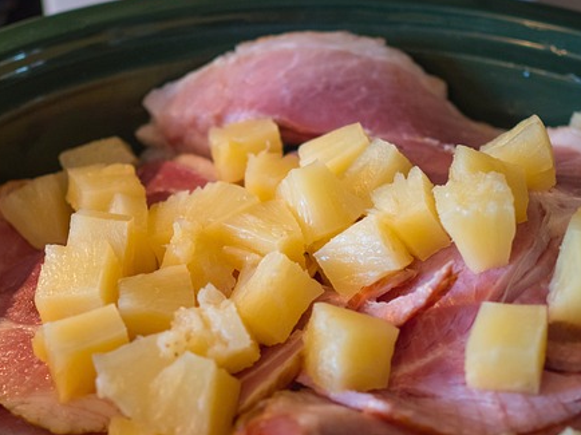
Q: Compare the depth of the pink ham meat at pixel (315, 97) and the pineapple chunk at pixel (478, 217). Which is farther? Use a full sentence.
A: For the pink ham meat at pixel (315, 97) versus the pineapple chunk at pixel (478, 217), the deeper object is the pink ham meat.
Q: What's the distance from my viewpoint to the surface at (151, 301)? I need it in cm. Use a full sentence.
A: The depth of the surface at (151, 301) is 42.3 centimeters.
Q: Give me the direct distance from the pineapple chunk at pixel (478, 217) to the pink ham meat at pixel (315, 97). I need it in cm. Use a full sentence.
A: Between the pineapple chunk at pixel (478, 217) and the pink ham meat at pixel (315, 97), the distance is 12.0 centimeters.
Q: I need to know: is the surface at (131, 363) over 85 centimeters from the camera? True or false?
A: false
